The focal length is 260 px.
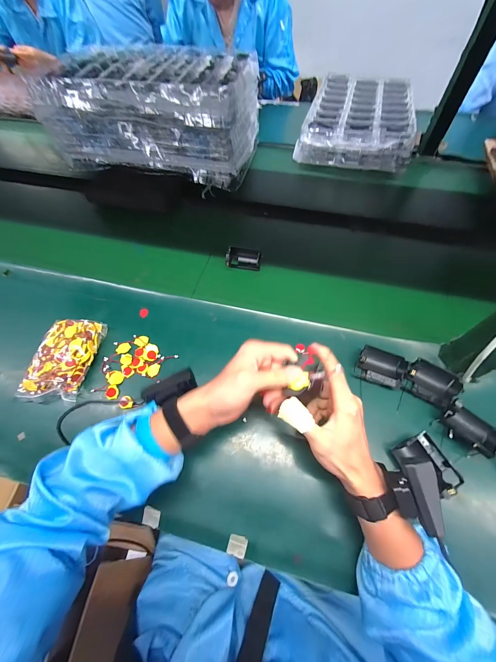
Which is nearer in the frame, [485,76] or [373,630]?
[373,630]

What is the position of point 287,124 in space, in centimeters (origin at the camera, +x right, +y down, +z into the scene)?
(15.9, -82.4, 102.9)

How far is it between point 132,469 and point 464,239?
0.769 meters

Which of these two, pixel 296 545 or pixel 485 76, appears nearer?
pixel 296 545

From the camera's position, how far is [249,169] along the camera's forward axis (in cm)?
74.9

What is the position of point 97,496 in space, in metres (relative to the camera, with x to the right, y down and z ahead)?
(-0.162, 0.178, 0.278)

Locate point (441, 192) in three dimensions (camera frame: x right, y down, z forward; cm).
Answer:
(56.6, -40.4, 75.4)

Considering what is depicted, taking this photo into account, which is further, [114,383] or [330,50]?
[330,50]

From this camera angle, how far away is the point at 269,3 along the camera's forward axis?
85.4 centimetres

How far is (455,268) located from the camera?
0.610 metres

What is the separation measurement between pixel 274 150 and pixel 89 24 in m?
0.928

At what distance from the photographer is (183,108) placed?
55.7 cm

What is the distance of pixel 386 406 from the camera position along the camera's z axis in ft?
1.337

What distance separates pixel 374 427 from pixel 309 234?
0.578 meters

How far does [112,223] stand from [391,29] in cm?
208.1

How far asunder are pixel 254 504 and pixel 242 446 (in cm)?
7.5

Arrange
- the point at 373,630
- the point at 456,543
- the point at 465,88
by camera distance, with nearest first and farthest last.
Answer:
the point at 373,630 → the point at 456,543 → the point at 465,88

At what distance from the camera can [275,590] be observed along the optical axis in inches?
17.13

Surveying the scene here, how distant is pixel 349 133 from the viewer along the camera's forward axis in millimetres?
692

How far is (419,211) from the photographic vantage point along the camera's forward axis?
2.674 ft

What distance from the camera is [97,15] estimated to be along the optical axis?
122.9 cm

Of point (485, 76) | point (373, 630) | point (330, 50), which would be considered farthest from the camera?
point (330, 50)
